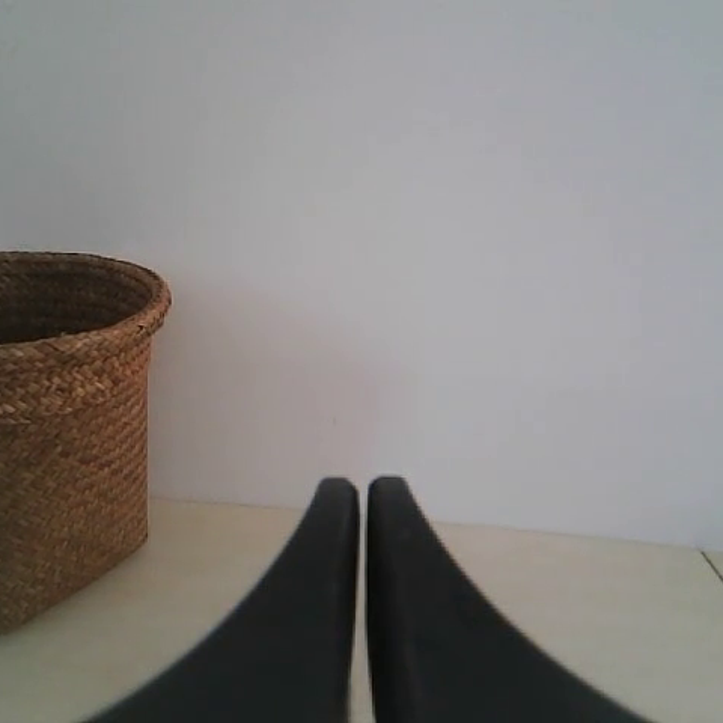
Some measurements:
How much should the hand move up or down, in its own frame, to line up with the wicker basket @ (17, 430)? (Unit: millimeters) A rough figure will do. It's 162 mm down in the gripper's frame.
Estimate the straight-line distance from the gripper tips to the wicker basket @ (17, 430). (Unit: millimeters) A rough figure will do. My estimate: 440 mm.
